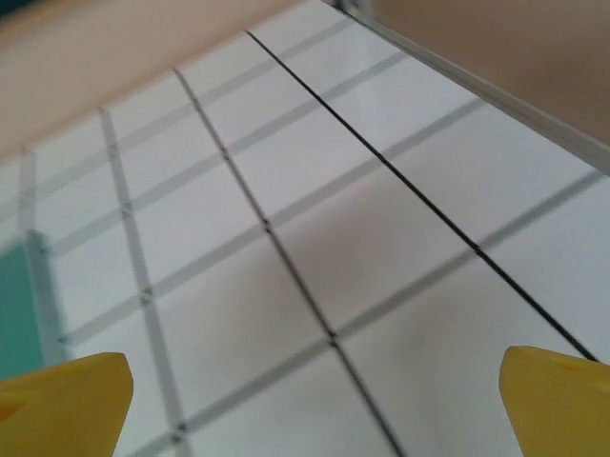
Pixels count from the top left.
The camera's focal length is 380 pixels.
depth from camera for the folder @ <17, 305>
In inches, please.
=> 11.6 in
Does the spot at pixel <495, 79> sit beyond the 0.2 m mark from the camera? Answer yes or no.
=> yes
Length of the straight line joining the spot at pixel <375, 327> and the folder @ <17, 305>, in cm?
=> 28.0 cm
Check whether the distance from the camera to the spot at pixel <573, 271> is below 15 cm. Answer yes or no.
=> no
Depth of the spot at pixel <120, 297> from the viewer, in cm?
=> 27.4 cm
